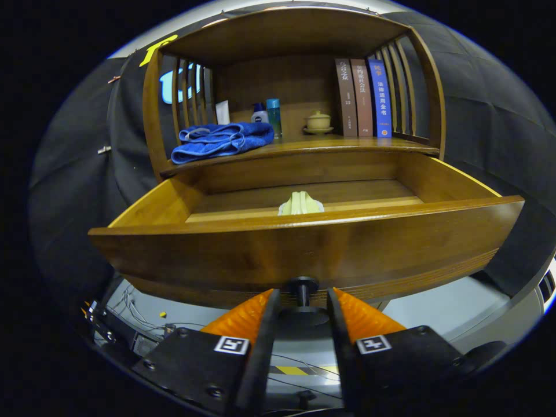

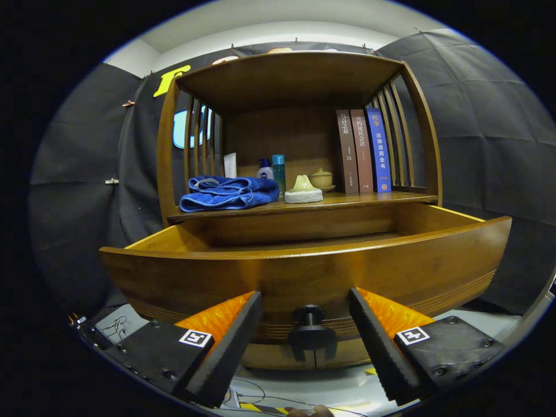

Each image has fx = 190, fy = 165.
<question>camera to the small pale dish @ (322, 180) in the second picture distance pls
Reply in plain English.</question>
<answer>The small pale dish @ (322, 180) in the second picture is at a depth of 0.529 m.</answer>
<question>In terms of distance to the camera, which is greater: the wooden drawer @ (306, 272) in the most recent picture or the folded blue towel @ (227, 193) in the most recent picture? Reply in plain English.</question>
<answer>As for the wooden drawer @ (306, 272) in the most recent picture and the folded blue towel @ (227, 193) in the most recent picture, the farther away is the folded blue towel.</answer>
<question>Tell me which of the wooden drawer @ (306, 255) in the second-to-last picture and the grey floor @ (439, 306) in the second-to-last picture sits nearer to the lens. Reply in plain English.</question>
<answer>Looking at the wooden drawer @ (306, 255) in the second-to-last picture and the grey floor @ (439, 306) in the second-to-last picture, what sits nearer the lens is the wooden drawer.</answer>
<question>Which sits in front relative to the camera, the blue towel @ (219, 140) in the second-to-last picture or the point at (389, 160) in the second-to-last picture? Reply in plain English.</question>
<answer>Of the blue towel @ (219, 140) in the second-to-last picture and the point at (389, 160) in the second-to-last picture, the shallower in depth is the blue towel @ (219, 140) in the second-to-last picture.</answer>
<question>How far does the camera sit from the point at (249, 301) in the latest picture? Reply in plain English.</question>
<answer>The point at (249, 301) in the latest picture has a depth from the camera of 0.114 m.</answer>
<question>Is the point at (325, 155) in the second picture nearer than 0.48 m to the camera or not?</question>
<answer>No</answer>
